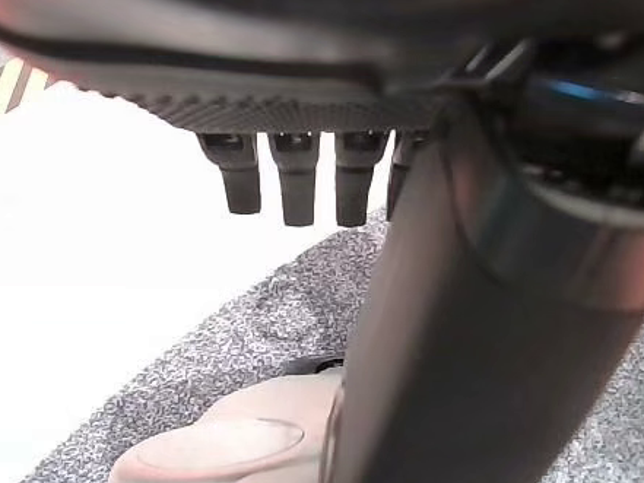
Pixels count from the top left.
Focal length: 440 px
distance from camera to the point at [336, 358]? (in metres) 0.467 m
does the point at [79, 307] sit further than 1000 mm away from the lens nope
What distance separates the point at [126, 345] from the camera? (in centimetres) 48.2 cm
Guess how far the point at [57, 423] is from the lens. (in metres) 0.461 m
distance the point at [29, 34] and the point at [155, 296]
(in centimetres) 47.3 cm
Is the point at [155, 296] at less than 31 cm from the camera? nope
